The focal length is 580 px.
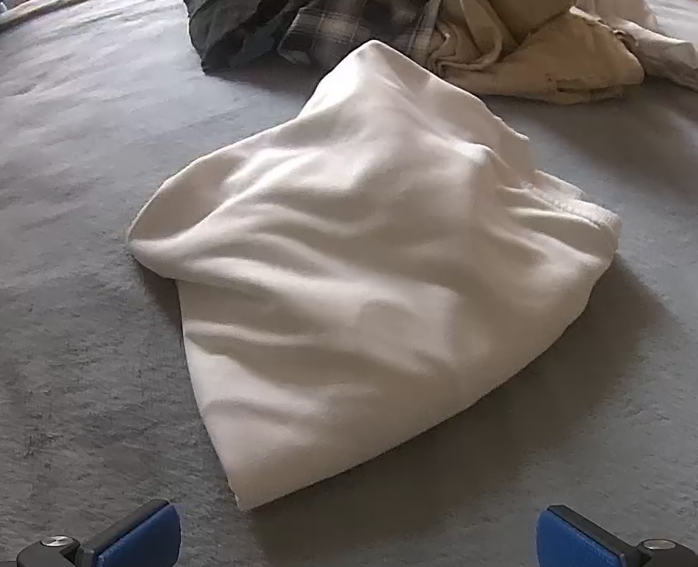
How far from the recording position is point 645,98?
538 mm

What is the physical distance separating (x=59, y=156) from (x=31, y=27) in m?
0.516

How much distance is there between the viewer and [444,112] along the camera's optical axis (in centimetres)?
38.3

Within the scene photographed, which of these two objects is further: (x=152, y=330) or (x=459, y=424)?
(x=152, y=330)

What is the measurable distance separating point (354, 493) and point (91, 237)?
0.267 meters

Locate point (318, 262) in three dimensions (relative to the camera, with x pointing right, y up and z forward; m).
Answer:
(-0.015, 0.011, 0.295)

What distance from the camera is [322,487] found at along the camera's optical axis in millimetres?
262

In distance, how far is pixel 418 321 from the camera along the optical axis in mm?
278

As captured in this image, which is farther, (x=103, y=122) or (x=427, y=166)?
(x=103, y=122)

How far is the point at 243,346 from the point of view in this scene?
0.284 meters

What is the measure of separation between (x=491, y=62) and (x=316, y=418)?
15.39 inches

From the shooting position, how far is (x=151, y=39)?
661 millimetres

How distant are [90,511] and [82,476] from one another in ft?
0.070

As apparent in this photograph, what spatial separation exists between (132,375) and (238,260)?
0.296ft

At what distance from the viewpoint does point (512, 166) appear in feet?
1.224

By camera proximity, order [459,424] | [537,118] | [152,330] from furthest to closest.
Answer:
[537,118] > [152,330] > [459,424]

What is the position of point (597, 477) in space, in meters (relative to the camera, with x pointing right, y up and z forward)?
(0.126, -0.094, 0.261)

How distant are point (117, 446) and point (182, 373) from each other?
0.180 feet

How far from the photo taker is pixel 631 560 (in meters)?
0.088

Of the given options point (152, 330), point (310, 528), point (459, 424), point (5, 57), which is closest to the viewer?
point (310, 528)

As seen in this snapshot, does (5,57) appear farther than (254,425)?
Yes

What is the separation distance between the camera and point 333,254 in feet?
0.979

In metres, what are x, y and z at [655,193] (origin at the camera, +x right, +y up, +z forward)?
(0.246, 0.081, 0.422)
